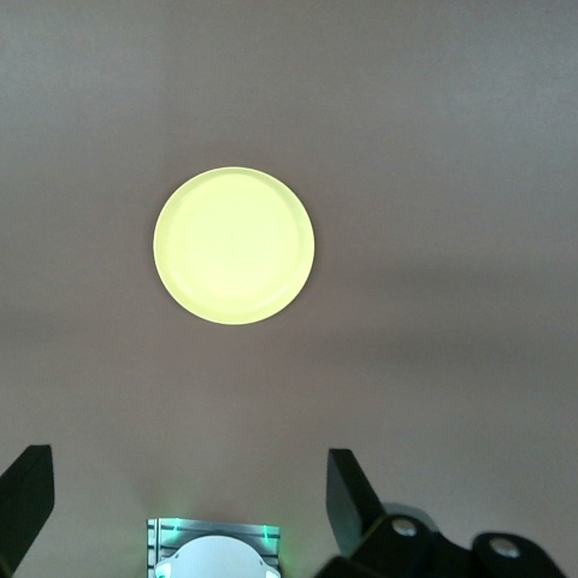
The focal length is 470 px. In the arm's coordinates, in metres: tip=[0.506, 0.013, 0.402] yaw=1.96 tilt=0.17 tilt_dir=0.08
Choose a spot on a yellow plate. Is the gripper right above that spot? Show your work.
Yellow plate: pixel (235, 234)
Going straight down, the gripper lands at: (230, 247)
Gap right in the picture ≈ 0.006 m
Gap up in the picture ≈ 0.016 m
Picture right, in the arm's axes = (cos(yaw), sin(yaw)) = (cos(1.96), sin(1.96)) = (-0.379, 0.925)
Picture up, in the arm's axes = (-sin(yaw), cos(yaw)) = (-0.925, -0.379)
Move = gap right · picture right + gap up · picture up = 0.006 · (-0.379, 0.925) + 0.016 · (-0.925, -0.379) = (-0.017, -0.001) m
New position = tip + move = (0.506, 0.013) + (-0.017, -0.001) = (0.489, 0.012) m
Distance to move = √((-0.017)² + (-0.001)²) = 0.017 m
Lined up (within 0.02 m)? 0.017 < 0.02, so yes
